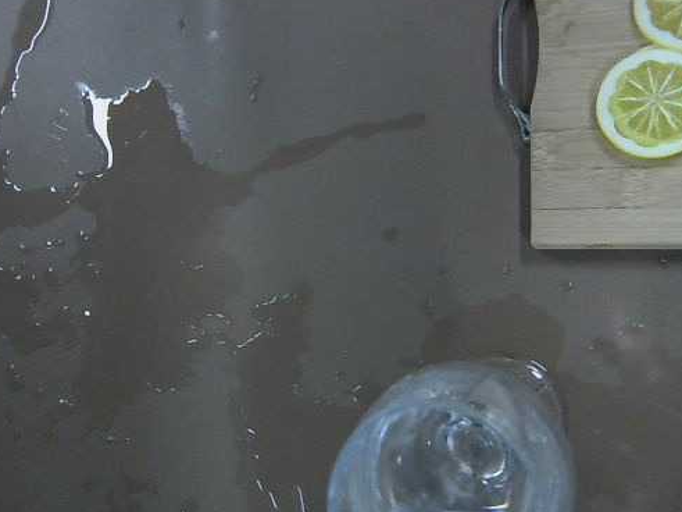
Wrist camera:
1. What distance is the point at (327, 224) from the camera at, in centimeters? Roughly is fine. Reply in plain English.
The point at (327, 224) lies at roughly 41 cm from the camera.
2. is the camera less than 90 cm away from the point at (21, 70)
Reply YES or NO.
YES.
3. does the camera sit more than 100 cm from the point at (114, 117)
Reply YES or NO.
NO.
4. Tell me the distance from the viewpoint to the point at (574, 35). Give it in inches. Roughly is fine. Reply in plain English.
In camera coordinates, the point at (574, 35) has a depth of 14 in.
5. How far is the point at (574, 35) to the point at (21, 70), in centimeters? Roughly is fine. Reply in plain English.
The actual distance between the point at (574, 35) and the point at (21, 70) is close to 40 cm.
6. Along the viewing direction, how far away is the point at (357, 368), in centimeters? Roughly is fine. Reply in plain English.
The depth of the point at (357, 368) is 39 cm.
